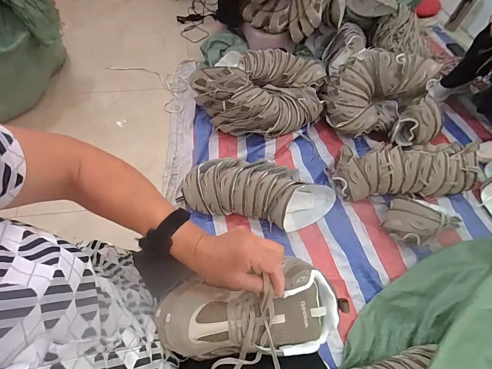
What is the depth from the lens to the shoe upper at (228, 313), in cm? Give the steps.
Edge pixels: (155, 312), (339, 304)
Physical size across the view ≈ 25.8 cm
Apparent size = √((339 − 155)² + (312 − 304)²) = 184 px
Focal length ≈ 270 px
Distance from the camera = focal length × physical size ÷ apparent size = 270 × 25.8 ÷ 184 = 37.9 cm
